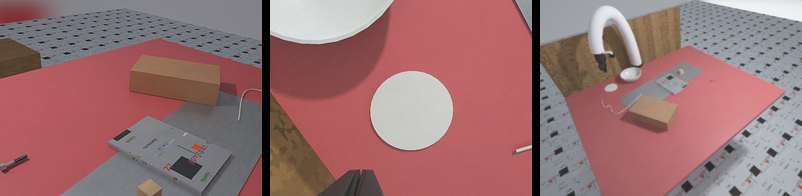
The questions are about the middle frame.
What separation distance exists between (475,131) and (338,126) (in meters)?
0.154

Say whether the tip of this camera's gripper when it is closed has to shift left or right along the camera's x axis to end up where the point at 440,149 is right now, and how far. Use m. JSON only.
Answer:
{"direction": "right", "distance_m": 0.069}

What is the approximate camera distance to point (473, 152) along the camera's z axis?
250 mm

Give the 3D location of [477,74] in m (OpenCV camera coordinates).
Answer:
(0.082, -0.025, 0.227)

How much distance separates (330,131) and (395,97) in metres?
0.083

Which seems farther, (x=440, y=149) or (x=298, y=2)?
(x=440, y=149)

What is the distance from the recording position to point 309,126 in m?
0.237

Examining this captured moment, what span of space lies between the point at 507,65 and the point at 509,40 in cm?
2.6

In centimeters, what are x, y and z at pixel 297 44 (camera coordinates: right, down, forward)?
(-10.4, -5.4, 21.5)

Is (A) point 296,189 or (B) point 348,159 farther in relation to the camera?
(A) point 296,189

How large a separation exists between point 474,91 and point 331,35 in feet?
0.506

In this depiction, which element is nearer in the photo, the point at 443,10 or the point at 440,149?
the point at 443,10

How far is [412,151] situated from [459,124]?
6.2cm

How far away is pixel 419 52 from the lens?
220 mm

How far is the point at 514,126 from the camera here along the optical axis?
0.799ft

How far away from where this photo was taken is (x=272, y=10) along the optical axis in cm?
18.3

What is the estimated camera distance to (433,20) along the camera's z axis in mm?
213

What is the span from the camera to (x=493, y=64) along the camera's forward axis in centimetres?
22.5

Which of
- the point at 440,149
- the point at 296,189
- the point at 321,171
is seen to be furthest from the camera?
the point at 321,171

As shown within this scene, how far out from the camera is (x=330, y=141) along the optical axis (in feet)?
0.794

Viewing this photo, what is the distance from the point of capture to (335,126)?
0.238m

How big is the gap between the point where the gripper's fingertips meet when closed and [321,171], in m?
0.382

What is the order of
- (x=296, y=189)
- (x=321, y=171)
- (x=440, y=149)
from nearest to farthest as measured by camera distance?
(x=440, y=149) → (x=296, y=189) → (x=321, y=171)

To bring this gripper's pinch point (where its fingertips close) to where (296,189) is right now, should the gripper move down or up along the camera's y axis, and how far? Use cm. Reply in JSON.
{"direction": "down", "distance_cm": 11.2}

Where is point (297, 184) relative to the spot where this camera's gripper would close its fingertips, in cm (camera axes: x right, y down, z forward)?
(-16.0, 10.6, 25.1)

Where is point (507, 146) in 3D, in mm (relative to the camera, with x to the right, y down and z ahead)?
(124, 57, 250)
